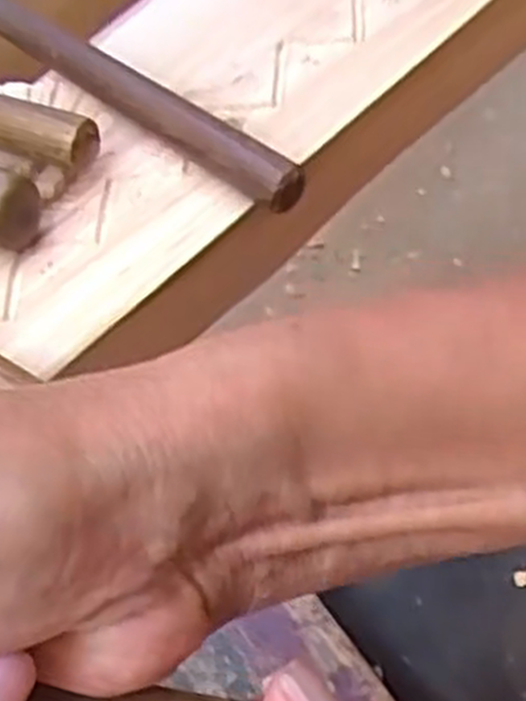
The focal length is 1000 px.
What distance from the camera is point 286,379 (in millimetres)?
191

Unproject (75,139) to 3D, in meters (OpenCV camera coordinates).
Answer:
(-0.063, -0.071, 0.337)

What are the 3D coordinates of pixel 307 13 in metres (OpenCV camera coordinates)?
(0.018, -0.134, 0.397)

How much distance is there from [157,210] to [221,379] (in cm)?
17.1

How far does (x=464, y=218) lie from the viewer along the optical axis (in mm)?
1130

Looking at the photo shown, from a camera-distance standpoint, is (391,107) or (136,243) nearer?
(136,243)

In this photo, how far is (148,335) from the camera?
13.19 inches

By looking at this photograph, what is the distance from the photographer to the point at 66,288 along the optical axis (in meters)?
0.333

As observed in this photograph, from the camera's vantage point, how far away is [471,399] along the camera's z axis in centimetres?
20.4

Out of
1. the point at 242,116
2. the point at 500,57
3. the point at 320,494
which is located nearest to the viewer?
the point at 320,494

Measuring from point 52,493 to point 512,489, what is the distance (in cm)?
9.9

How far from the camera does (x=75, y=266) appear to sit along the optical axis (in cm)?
33.7

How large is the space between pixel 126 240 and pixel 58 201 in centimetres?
3.1

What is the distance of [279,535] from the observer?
20.0 cm

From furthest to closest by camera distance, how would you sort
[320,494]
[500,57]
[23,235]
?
[500,57] > [23,235] > [320,494]

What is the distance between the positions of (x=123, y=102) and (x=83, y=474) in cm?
21.9

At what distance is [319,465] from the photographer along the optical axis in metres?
0.196

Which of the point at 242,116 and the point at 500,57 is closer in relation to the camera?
the point at 242,116

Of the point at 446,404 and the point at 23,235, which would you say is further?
the point at 23,235

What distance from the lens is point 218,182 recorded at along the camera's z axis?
348 millimetres

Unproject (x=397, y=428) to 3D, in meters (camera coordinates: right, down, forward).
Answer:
(0.027, 0.016, 0.201)

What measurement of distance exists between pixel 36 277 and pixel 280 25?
0.477 ft

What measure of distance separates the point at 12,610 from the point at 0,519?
17 mm
